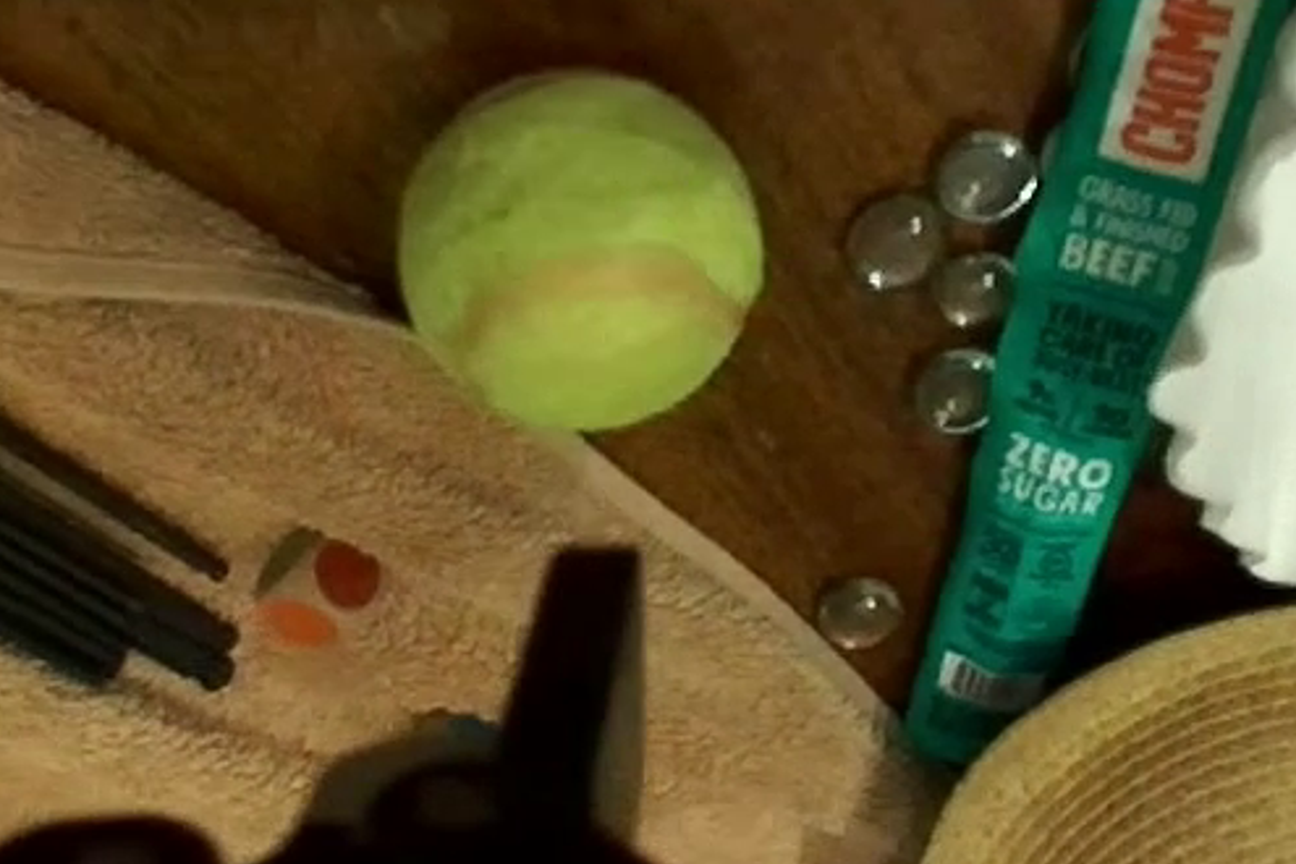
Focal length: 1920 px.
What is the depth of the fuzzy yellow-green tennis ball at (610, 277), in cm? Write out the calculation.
Physical size ≈ 6.1 cm
Opposite edges: (454, 121), (710, 376)
Size in the image = sqrt((710 - 454)^2 + (376 - 121)^2) = 361 px
Depth = focal length * physical size / size in the image = 1920 * 6.1 / 361 = 32.4 cm
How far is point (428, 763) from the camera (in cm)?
11.8
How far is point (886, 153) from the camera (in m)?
0.370
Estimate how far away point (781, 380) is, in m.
0.397
